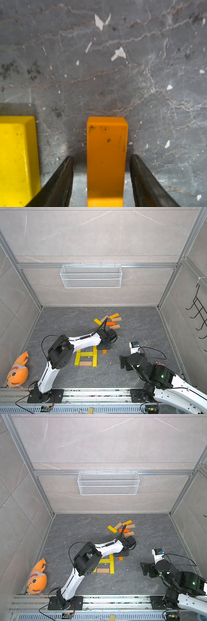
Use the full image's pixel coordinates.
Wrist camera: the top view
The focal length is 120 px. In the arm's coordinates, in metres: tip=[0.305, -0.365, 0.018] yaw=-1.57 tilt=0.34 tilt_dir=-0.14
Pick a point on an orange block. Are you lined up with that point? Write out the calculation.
Orange block: pixel (107, 136)
Going straight down, the gripper lands at: (102, 164)
Offset right in the image ≈ 0.003 m
Offset up in the image ≈ 0.030 m
Image right, in the arm's axes = (cos(yaw), sin(yaw)) = (cos(-1.57), sin(-1.57)) = (0.001, -1.000)
Image up, in the arm's axes = (-sin(yaw), cos(yaw)) = (1.000, 0.001)
Move = offset right · image right + offset up · image up = 0.003 · (0.001, -1.000) + 0.030 · (1.000, 0.001) = (0.030, -0.003) m
Target = tip + move = (0.305, -0.365) + (0.030, -0.003) = (0.335, -0.368) m
Distance to move = √(0.030² + (-0.003)²) = 0.030 m
Lined up (within 0.02 m)? 0.030 ≥ 0.02, so no
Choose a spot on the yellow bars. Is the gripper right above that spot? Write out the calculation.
Yellow bars: pixel (10, 152)
Going straight down, the gripper lands at: (102, 164)
Offset right in the image ≈ -0.063 m
Offset up in the image ≈ 0.018 m
Image right, in the arm's axes = (cos(yaw), sin(yaw)) = (cos(-1.57), sin(-1.57)) = (0.001, -1.000)
Image up, in the arm's axes = (-sin(yaw), cos(yaw)) = (1.000, 0.001)
Move = offset right · image right + offset up · image up = -0.063 · (0.001, -1.000) + 0.018 · (1.000, 0.001) = (0.018, 0.063) m
Target = tip + move = (0.305, -0.365) + (0.018, 0.063) = (0.323, -0.302) m
Distance to move = √(0.018² + 0.063²) = 0.066 m
Lined up (within 0.02 m)? 0.066 ≥ 0.02, so no
